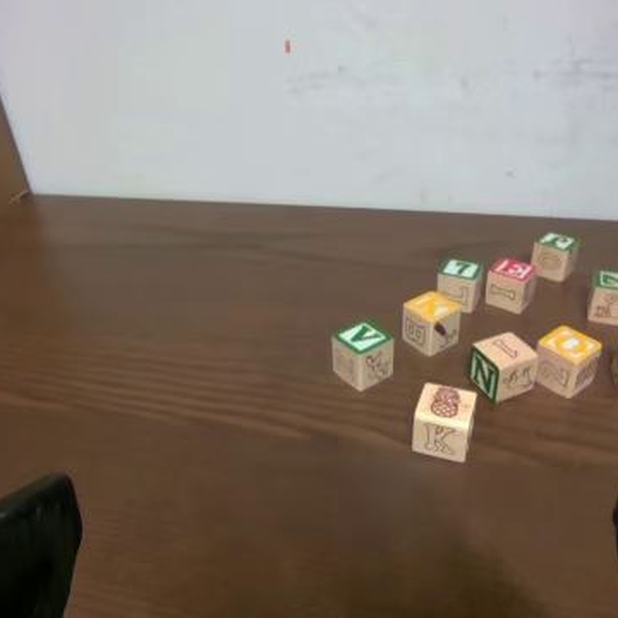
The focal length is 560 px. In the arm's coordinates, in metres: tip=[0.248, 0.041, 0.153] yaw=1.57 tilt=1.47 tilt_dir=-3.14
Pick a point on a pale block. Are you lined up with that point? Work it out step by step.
Pale block: at (503, 359)
Going straight down, the gripper lands: below the picture
Offset right in the picture ≈ 0.097 m
Offset up in the picture ≈ 0.211 m
Picture right, in the arm's axes = (cos(yaw), sin(yaw)) = (cos(1.57), sin(1.57)) = (0.001, 1.000)
Picture up, in the arm's axes = (-sin(yaw), cos(yaw)) = (-1.000, 0.001)
Move = offset right * picture right + offset up * picture up = 0.097 * (0.001, 1.000) + 0.211 * (-1.000, 0.001) = (-0.211, 0.097) m
New position = tip + move = (0.248, 0.041) + (-0.211, 0.097) = (0.037, 0.138) m
Length of the move = sqrt((-0.211)^2 + 0.097^2) = 0.232 m
Lined up (within 0.02 m)? 0.232 >= 0.02, so no
